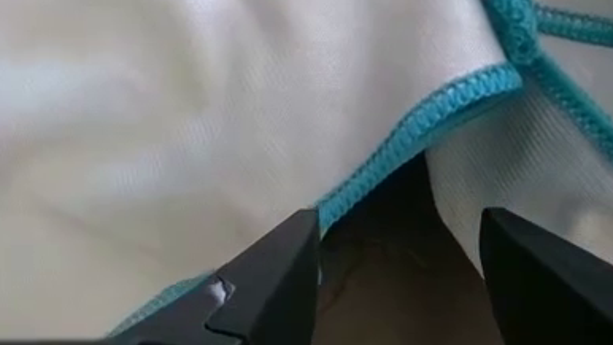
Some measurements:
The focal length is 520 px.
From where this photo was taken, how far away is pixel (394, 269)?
0.152 m.

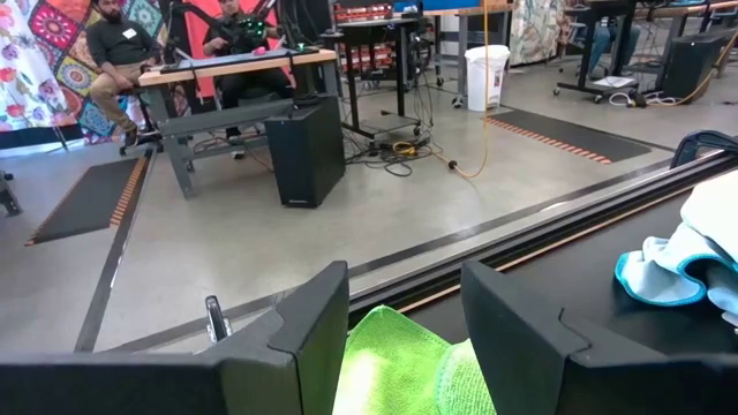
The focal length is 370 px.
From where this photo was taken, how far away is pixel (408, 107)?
3.356 m.

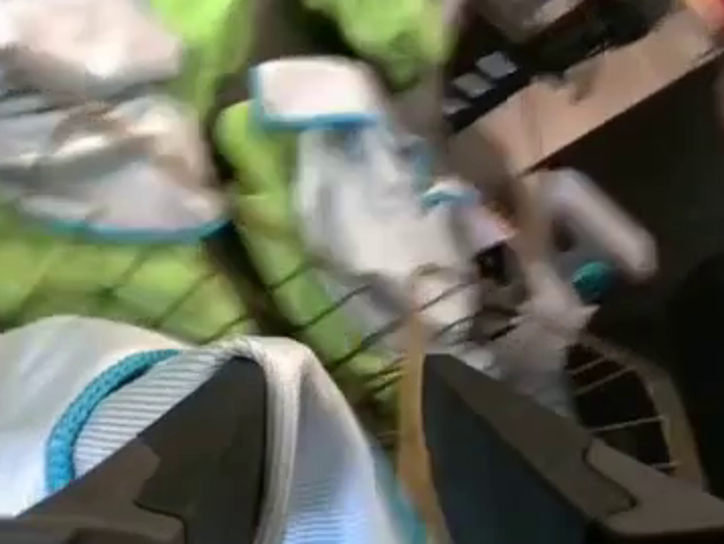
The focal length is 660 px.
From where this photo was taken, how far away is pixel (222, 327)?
0.323 m.

